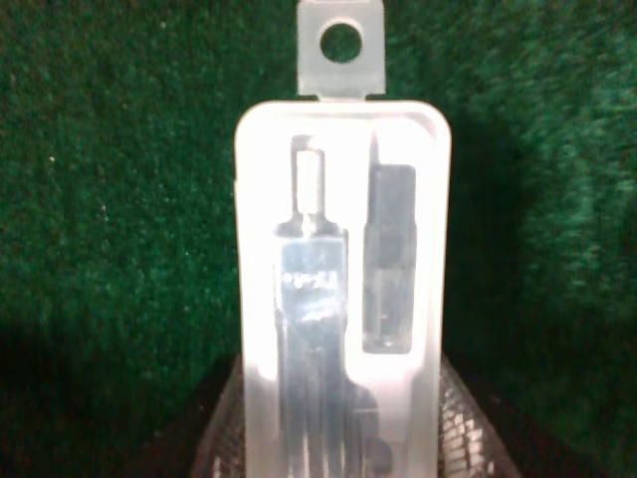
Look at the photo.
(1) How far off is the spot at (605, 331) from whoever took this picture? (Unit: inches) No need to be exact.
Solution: Depth: 7 in.
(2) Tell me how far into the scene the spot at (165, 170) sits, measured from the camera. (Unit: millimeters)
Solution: It's roughly 175 mm from the lens.
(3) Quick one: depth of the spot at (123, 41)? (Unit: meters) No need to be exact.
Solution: Depth: 0.17 m.
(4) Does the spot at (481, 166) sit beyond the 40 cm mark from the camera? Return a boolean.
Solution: false
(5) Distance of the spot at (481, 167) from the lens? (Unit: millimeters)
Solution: 177 mm or so.
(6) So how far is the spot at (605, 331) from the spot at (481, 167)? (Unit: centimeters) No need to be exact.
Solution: Roughly 6 cm.
